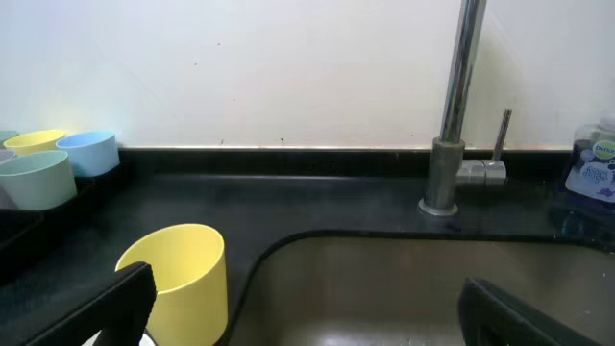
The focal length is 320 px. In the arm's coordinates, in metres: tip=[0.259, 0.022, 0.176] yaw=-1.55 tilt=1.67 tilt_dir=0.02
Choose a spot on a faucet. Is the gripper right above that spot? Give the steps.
Faucet: pixel (459, 114)
Spot straight below the gripper: below the image
Offset right in the image ~ 0.137 m
Offset up in the image ~ 0.254 m
Image right, in the arm's axes = (cos(yaw), sin(yaw)) = (cos(-1.55), sin(-1.55)) = (0.021, -1.000)
Image up, in the arm's axes = (-sin(yaw), cos(yaw)) = (1.000, 0.021)
Move = offset right * image right + offset up * image up = 0.137 * (0.021, -1.000) + 0.254 * (1.000, 0.021) = (0.257, -0.132) m
Target = tip + move = (0.259, 0.022) + (0.257, -0.132) = (0.516, -0.110) m
Distance to move = sqrt(0.257**2 + (-0.132)**2) = 0.289 m
Lined up (within 0.02 m)? 0.289 >= 0.02, so no
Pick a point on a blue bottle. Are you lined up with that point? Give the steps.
Blue bottle: pixel (593, 165)
Spot straight below the gripper: below the image
Offset right in the image ~ 0.296 m
Offset up in the image ~ 0.263 m
Image right, in the arm's axes = (cos(yaw), sin(yaw)) = (cos(-1.55), sin(-1.55)) = (0.021, -1.000)
Image up, in the arm's axes = (-sin(yaw), cos(yaw)) = (1.000, 0.021)
Move = offset right * image right + offset up * image up = 0.296 * (0.021, -1.000) + 0.263 * (1.000, 0.021) = (0.269, -0.290) m
Target = tip + move = (0.259, 0.022) + (0.269, -0.290) = (0.528, -0.268) m
Distance to move = sqrt(0.269**2 + (-0.290)**2) = 0.396 m
Lined up (within 0.02 m)? 0.396 >= 0.02, so no
